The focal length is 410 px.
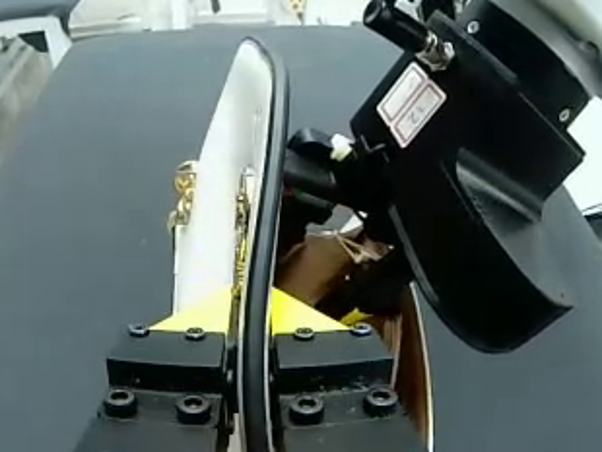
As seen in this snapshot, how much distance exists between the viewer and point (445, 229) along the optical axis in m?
0.124

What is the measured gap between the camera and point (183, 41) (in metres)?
0.636

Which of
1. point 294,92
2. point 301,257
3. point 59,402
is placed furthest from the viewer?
point 294,92

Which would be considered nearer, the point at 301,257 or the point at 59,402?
the point at 301,257

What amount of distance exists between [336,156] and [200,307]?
9.0cm

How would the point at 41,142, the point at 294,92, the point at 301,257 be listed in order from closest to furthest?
1. the point at 301,257
2. the point at 41,142
3. the point at 294,92

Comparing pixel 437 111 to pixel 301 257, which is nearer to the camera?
pixel 437 111

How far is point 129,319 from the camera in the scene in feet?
1.037

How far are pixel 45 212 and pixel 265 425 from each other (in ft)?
1.264

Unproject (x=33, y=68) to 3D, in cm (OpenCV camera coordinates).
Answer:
(-161.2, -89.8, 197.1)

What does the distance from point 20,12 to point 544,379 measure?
1233 millimetres

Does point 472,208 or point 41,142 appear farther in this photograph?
point 41,142

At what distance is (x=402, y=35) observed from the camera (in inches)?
4.80

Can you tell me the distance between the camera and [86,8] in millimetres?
2565

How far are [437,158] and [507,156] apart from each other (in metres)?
0.026

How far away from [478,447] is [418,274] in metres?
0.241

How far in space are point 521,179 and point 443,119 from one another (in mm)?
38

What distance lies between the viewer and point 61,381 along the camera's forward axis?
270 mm

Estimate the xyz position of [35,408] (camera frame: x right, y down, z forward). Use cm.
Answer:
(-19.5, 15.5, 25.0)

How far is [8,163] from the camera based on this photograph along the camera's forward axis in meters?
0.409

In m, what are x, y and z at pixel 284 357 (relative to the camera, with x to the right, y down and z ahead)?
(-0.003, 0.029, 0.086)

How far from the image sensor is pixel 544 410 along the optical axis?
28.8 cm

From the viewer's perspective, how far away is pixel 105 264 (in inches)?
13.61
